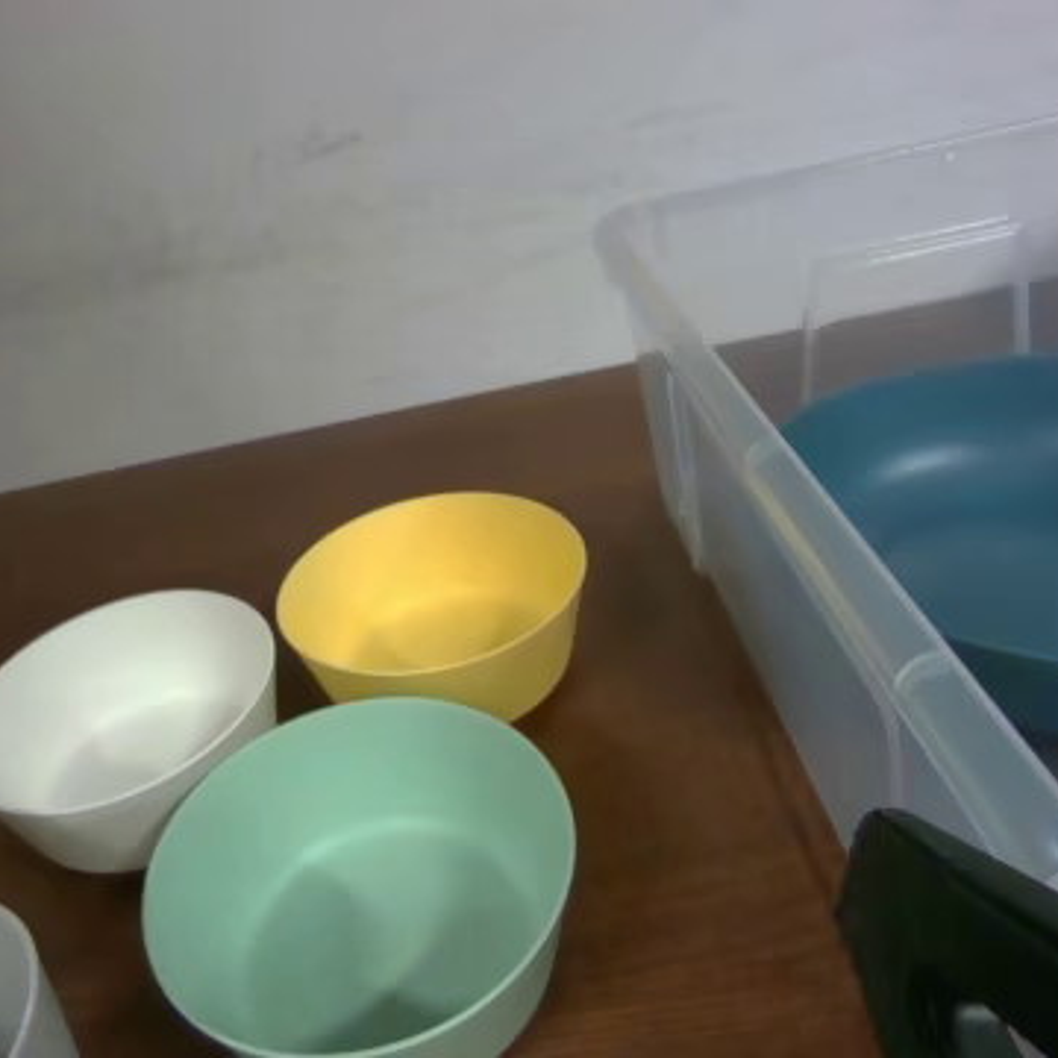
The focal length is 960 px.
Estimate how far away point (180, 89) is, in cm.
53.7
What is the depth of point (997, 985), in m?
0.073
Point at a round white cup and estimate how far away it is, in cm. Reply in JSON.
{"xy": [124, 703], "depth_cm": 39.3}
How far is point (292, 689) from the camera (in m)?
0.394
